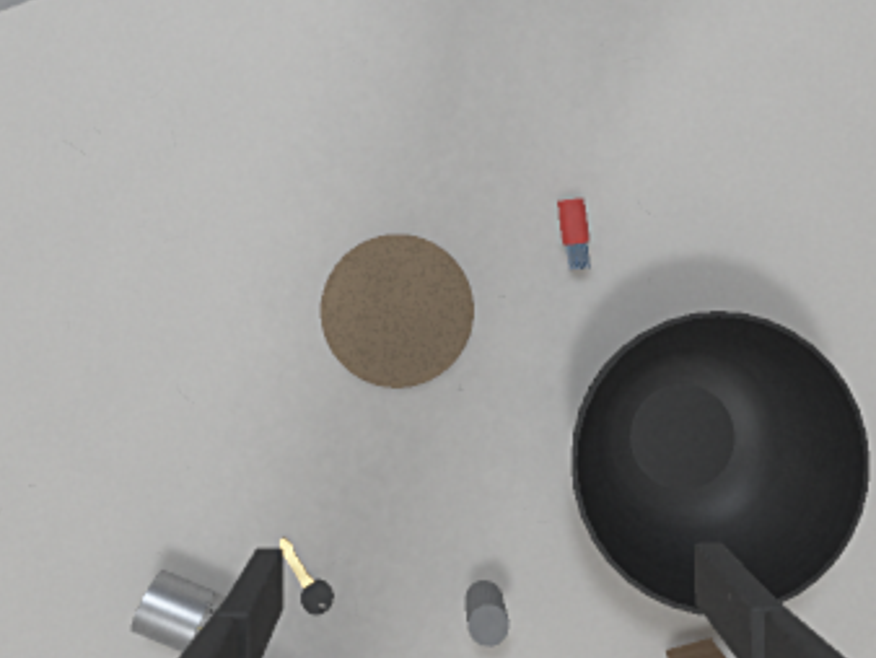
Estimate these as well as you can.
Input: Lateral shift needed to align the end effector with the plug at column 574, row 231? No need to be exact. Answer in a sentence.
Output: In the left-right direction, the plug at column 574, row 231 is displaced from the claw by 7 cm right.
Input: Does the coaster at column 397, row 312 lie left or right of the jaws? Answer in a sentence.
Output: Aligning the TCP with the coaster at column 397, row 312 requires a shift to the left.
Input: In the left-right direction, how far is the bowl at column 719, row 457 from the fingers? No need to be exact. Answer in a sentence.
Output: Lining my fingers up with the bowl at column 719, row 457 takes a sideways move of 16 cm right.
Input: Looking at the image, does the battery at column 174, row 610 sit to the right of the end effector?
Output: no
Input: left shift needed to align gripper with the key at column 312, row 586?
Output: yes
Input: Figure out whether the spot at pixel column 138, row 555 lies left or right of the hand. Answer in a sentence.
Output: Compared with the jaws, the spot at pixel column 138, row 555 is off to the left.
